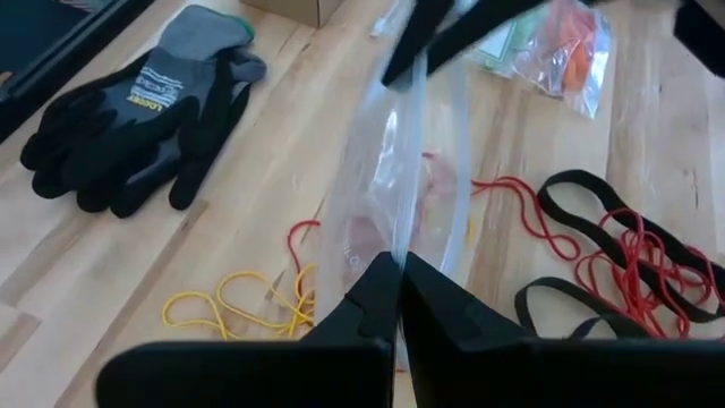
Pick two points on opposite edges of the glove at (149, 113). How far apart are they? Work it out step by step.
Actual size ≈ 12.8 cm
Edge pixels: (93, 81), (218, 153)
Apparent size = √((218 − 93)² + (153 − 81)²) = 144 px
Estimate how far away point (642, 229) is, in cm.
27.9
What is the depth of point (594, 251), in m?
0.282
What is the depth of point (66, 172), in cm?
26.5
